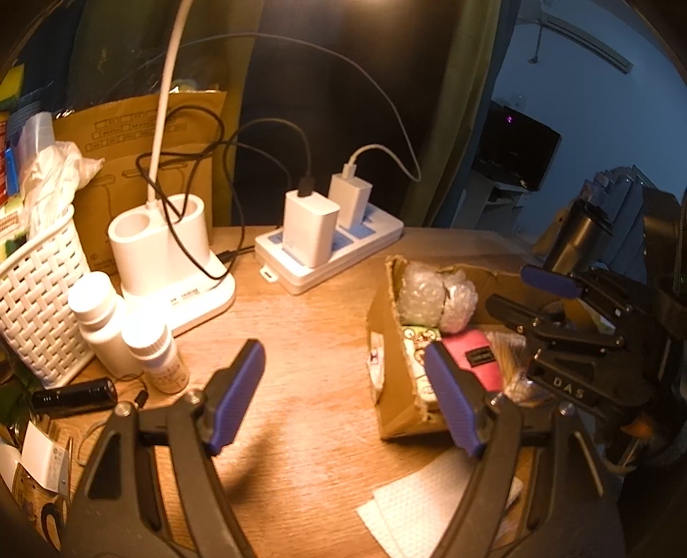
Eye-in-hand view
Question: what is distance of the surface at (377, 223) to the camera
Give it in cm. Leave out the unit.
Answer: 32.6

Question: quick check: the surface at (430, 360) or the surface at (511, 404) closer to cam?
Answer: surface at (511, 404)

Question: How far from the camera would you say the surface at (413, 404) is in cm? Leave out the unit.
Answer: 11.9

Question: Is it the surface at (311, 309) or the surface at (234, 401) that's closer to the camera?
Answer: surface at (234, 401)

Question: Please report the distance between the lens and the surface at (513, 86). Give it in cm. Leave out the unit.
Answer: 117.2

